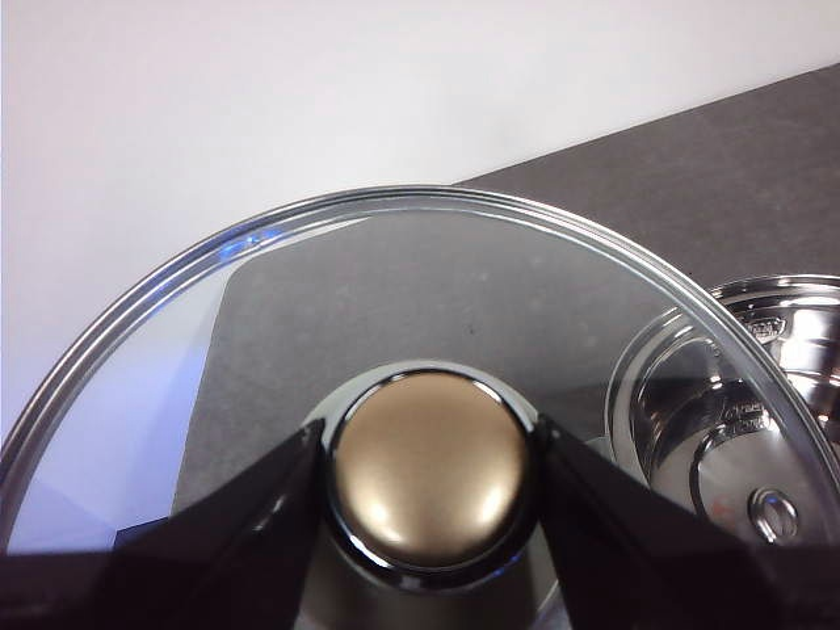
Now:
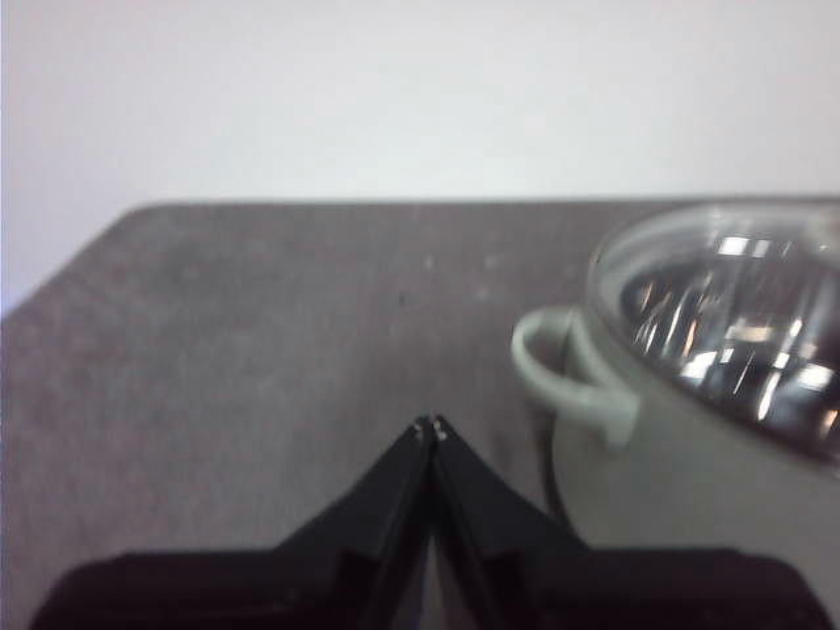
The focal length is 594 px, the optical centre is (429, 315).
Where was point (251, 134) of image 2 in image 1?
[302, 185]
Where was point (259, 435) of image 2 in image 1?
hidden
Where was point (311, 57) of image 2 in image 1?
[331, 108]
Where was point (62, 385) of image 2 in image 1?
hidden
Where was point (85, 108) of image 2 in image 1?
[166, 208]
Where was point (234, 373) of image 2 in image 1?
hidden
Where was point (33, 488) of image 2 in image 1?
hidden
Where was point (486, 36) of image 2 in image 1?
[480, 36]
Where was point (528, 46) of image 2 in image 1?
[522, 32]
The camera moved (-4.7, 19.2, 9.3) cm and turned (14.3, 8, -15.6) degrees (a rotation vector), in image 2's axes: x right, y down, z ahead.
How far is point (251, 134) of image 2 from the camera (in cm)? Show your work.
Match in image 1: (302, 185)
Lens distortion: small
Corrected for the turn = (302, 185) rotated by (-14.3, -8, 15.6) degrees = (238, 291)
Parallax in y = 291 - 134 = 157 px
Pixels from centre = 291 - 315 = -24 px
Depth = (focal length × move down - pixels from centre × move ahead) / parallax = (594 × 19.2 - (-24) × 9.3) / 157 = (11404.8 - (-223.2)) / 157 = 11628 / 157 = 74.1 cm
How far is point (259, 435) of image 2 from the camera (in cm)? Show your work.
Match in image 1: hidden, so can't triangulate
Estimated depth ≈ 38.9 cm
